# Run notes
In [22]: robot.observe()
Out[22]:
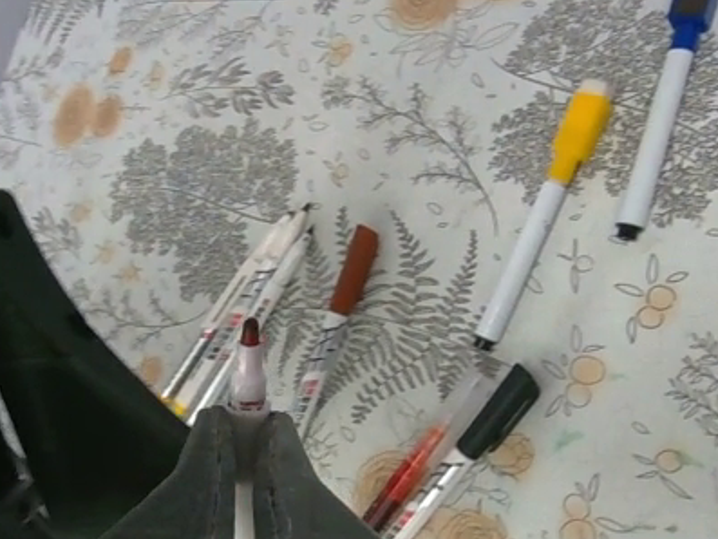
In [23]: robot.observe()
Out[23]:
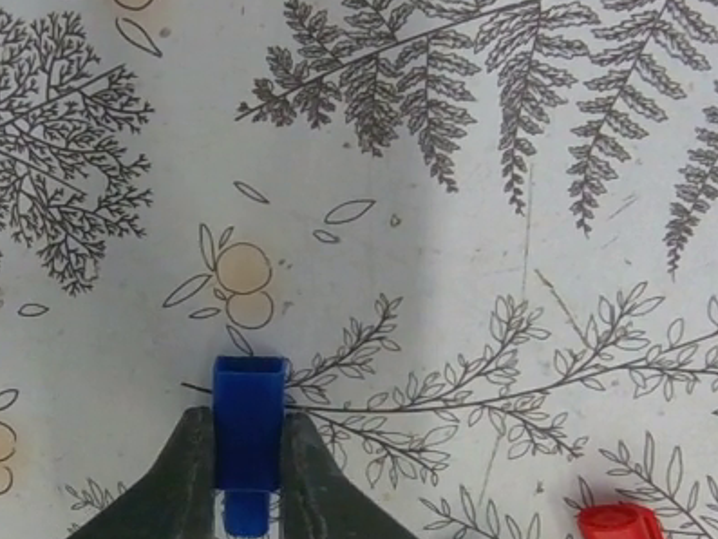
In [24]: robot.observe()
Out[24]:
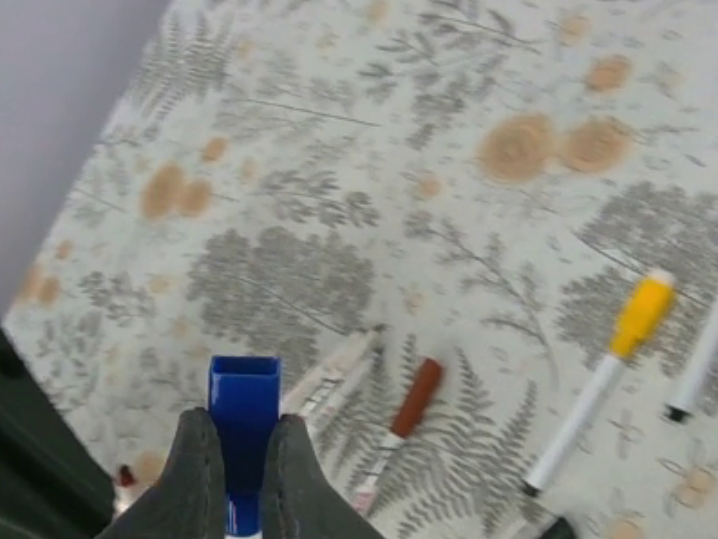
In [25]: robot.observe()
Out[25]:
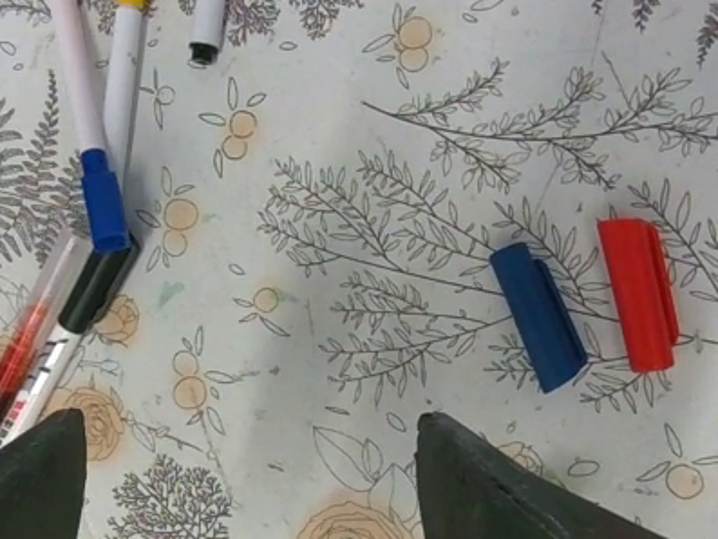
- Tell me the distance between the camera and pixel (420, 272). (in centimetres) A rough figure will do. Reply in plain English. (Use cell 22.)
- The depth at pixel (420, 272) is 36 cm.
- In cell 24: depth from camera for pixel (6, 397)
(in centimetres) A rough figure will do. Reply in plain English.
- The depth of pixel (6, 397) is 19 cm.
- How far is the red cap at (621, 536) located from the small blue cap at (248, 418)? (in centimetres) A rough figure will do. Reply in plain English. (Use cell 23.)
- The distance from the red cap at (621, 536) to the small blue cap at (248, 418) is 7 cm.
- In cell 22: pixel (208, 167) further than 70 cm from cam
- No
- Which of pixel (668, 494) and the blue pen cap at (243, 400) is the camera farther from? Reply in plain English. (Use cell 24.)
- Comparing the blue pen cap at (243, 400) and pixel (668, 494), the more distant object is pixel (668, 494).
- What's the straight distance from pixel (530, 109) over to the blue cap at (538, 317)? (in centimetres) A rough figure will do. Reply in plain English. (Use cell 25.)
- The direct distance between pixel (530, 109) and the blue cap at (538, 317) works out to 6 cm.
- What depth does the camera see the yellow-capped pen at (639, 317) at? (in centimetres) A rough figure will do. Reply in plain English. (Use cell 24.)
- The yellow-capped pen at (639, 317) lies at roughly 35 cm from the camera.
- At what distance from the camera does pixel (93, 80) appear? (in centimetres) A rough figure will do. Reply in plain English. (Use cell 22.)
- From where the picture was taken, pixel (93, 80) is about 54 cm away.
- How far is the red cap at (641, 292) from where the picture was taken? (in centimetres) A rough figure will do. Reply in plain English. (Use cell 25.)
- Seen from the camera, the red cap at (641, 292) lies at a depth of 22 cm.
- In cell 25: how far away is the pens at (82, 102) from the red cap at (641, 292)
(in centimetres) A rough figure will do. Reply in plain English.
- Measured in 3D, the distance from the red cap at (641, 292) to the pens at (82, 102) is 19 cm.
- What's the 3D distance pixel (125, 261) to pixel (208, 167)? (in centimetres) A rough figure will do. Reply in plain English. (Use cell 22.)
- A straight line from pixel (125, 261) to pixel (208, 167) would be 8 cm long.
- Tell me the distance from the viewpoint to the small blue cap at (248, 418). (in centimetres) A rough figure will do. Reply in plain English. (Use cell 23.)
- The small blue cap at (248, 418) has a depth from the camera of 14 cm.
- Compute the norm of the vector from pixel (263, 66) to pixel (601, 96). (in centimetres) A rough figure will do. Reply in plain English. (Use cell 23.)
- The Euclidean distance from pixel (263, 66) to pixel (601, 96) measures 6 cm.
